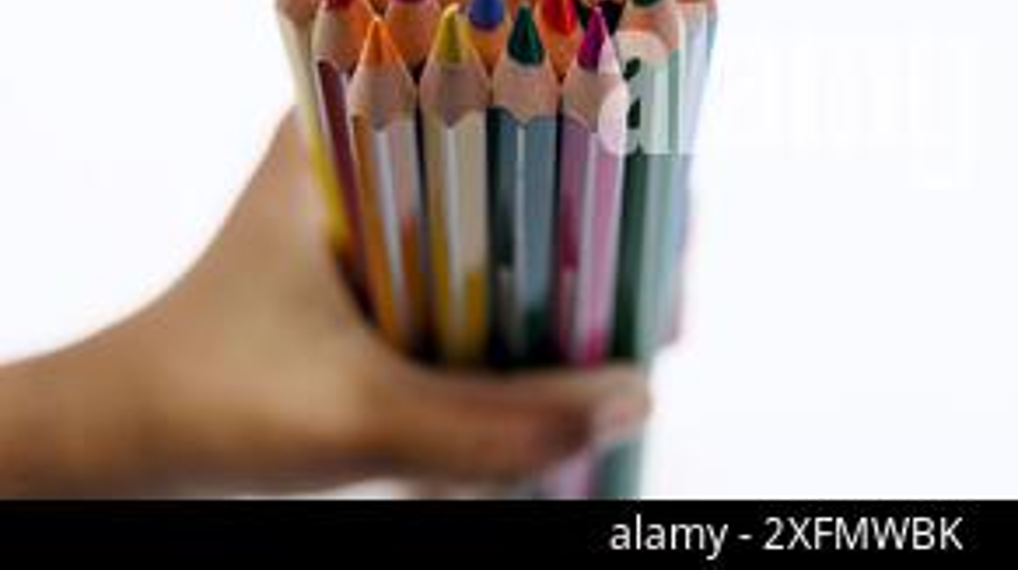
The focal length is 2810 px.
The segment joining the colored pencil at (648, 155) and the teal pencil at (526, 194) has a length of 1.5cm.
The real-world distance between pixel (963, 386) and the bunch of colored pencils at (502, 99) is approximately 14.4cm.
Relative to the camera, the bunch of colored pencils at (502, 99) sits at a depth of 31.9cm.
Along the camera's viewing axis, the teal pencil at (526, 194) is 33.1cm out.
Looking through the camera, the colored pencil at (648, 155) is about 33.2cm away.
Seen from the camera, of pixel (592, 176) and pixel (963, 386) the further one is pixel (963, 386).
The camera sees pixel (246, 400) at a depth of 36.3cm.
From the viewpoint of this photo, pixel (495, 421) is 35.7cm away.
